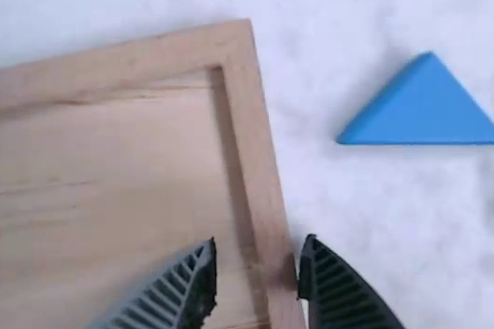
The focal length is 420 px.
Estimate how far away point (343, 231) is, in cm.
12.7
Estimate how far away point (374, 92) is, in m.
0.12
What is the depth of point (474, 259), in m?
0.13
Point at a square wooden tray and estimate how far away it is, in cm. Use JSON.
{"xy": [94, 161], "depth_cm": 11.6}
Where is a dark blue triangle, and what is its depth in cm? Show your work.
Location: (423, 107)
Endpoints: (421, 55), (421, 144)
Size in pixels = 144 - 55 = 89 px
Actual size ~ 2.4 cm
Distance = focal length * actual size / size in pixels = 420 * 2.4 / 89 = 11.3 cm
